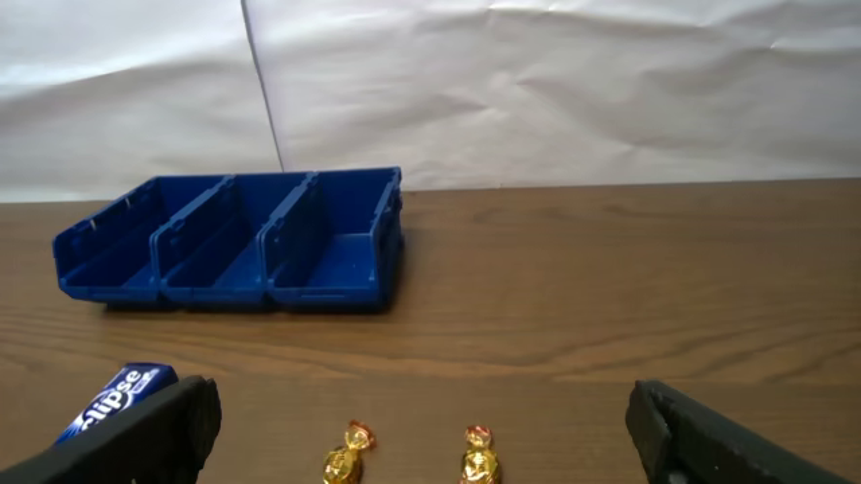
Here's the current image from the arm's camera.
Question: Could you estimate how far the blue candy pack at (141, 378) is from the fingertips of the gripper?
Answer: about 30 cm

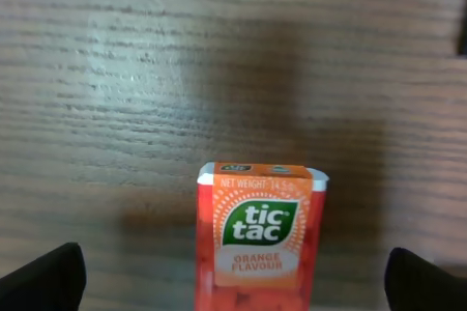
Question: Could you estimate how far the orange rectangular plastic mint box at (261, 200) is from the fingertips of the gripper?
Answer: about 2 cm

